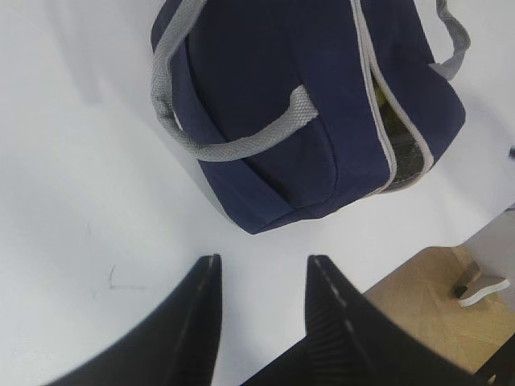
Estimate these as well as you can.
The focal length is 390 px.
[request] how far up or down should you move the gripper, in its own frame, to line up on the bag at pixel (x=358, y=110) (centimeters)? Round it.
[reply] 3 centimeters up.
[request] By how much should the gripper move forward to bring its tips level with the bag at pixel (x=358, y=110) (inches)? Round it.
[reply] 6 inches.
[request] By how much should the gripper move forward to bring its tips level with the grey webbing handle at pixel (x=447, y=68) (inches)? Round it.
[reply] 10 inches.
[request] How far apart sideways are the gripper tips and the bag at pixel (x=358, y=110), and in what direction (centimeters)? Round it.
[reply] 6 centimeters to the right.
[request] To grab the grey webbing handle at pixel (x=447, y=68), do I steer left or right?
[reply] Right.
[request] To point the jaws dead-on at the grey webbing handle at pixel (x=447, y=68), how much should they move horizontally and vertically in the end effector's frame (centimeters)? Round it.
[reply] 15 centimeters to the right; 4 centimeters up.
